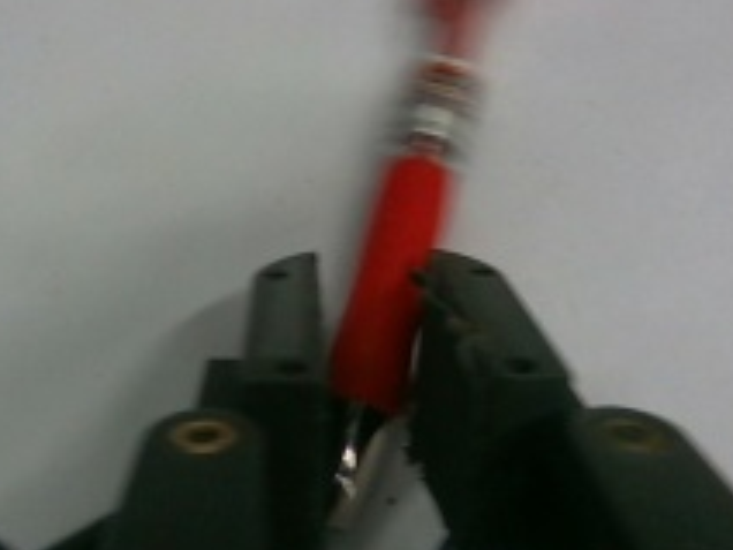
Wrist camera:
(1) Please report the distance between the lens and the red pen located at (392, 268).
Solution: Around 93 mm.
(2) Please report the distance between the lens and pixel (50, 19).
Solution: Around 135 mm.
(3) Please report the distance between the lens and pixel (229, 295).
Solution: Around 116 mm.
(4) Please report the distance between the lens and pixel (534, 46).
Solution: Around 140 mm.
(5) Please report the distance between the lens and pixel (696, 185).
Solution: Around 131 mm.
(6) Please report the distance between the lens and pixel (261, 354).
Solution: Around 80 mm.
